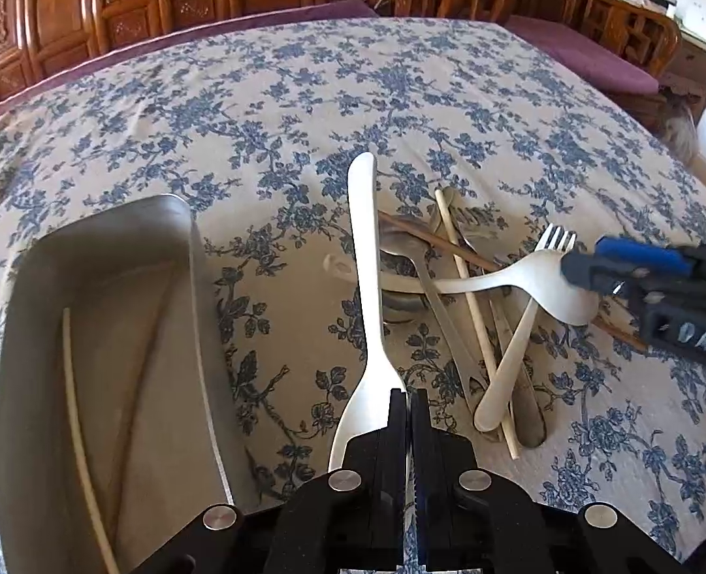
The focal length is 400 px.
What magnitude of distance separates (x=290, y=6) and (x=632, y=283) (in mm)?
1292

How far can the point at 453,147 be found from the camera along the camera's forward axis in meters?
0.33

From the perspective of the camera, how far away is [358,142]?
335 mm

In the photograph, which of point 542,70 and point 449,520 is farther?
point 542,70

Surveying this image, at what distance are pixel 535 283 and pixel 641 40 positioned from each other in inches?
54.11

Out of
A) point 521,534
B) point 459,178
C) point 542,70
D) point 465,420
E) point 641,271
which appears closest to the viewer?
point 521,534

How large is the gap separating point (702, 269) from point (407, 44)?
0.52 m

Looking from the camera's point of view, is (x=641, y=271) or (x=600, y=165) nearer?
(x=641, y=271)

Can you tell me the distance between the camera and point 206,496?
0.537ft

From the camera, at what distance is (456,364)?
0.21 m

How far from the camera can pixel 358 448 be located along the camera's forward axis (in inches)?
3.64

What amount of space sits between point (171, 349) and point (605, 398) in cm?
25.0

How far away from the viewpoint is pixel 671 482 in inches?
6.07

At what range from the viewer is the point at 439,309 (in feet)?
0.74

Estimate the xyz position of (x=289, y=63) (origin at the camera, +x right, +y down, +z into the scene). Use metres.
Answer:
(-0.089, -0.285, 0.456)

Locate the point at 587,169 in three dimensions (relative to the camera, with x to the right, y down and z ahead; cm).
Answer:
(22.3, -11.7, 32.9)

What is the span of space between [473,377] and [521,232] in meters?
0.13

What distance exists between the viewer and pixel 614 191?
0.31 meters

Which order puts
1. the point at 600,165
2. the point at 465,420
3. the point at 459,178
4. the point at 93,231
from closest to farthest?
the point at 465,420 < the point at 93,231 < the point at 459,178 < the point at 600,165

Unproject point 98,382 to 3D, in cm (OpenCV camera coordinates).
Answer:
(-15.0, 5.3, 19.6)

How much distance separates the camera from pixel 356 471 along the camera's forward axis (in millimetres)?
84

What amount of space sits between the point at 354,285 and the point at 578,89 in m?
0.49

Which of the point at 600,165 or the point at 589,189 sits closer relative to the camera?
the point at 589,189
